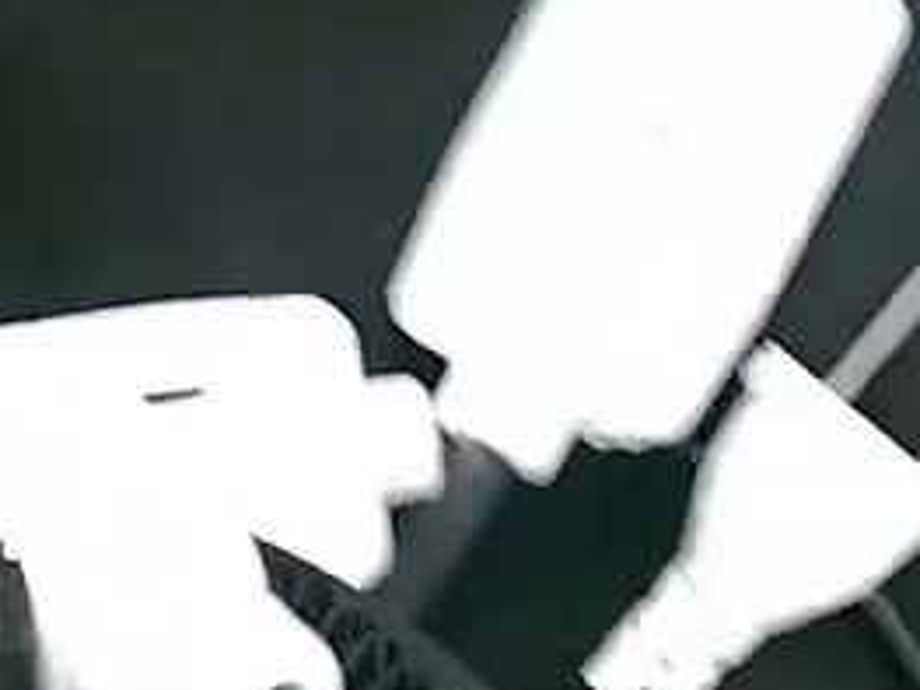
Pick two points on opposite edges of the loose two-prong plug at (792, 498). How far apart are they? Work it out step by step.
Physical size ≈ 2.2 cm
Edge pixels: (734, 410), (859, 600)
Size in the image = √((859 − 734)² + (600 − 410)²) = 227 px
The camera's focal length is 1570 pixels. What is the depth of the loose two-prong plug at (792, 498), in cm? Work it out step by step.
Depth = focal length × physical size ÷ size in the image = 1570 × 2.2 ÷ 227 = 15.2 cm
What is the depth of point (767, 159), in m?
0.138
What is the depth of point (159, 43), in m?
0.155
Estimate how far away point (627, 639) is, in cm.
15.9
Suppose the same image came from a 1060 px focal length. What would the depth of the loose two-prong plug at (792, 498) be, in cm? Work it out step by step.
Depth = focal length × physical size ÷ size in the image = 1060 × 2.2 ÷ 227 = 10.3 cm
